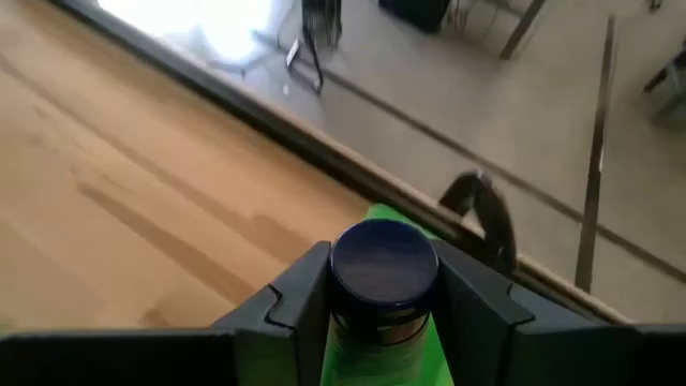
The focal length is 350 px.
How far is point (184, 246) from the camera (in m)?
0.252
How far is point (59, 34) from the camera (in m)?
0.356
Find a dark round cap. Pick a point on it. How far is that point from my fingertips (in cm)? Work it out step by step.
Where the fingertips would meet: pixel (383, 251), depth ≈ 10.9 cm
Dark round cap: pixel (384, 258), depth ≈ 8.7 cm
Ahead = object depth - fingertip depth = 8.7 - 10.9 = -2.2 cm
Right of the fingertips ≈ -0.2 cm
Down from the fingertips ≈ -0.2 cm
Total distance = √(ahead² + right² + down²) = √((-2.2)² + (-0.2)² + (-0.2)²) = 2.2 cm
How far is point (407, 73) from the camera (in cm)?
213.3
